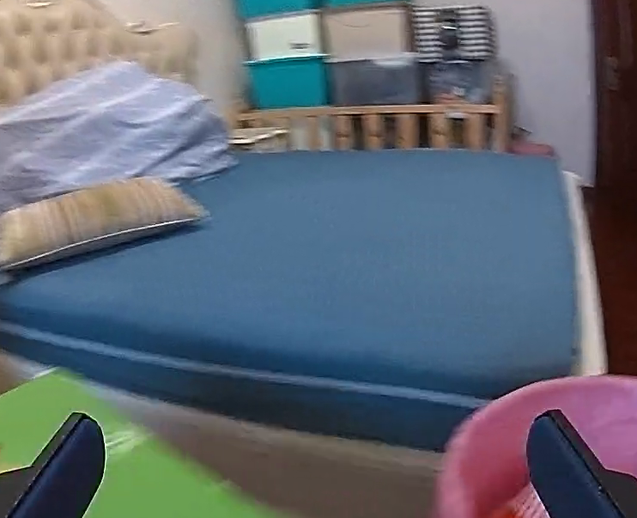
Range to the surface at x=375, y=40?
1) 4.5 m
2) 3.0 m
2
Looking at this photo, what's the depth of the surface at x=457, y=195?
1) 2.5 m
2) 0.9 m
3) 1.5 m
3
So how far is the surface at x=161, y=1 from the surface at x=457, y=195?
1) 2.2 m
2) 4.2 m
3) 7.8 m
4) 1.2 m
1
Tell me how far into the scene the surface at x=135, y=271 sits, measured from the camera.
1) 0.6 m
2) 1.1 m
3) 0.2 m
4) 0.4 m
2
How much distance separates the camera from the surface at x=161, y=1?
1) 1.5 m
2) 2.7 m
2
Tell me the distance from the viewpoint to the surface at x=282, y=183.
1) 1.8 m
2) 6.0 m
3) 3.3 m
1
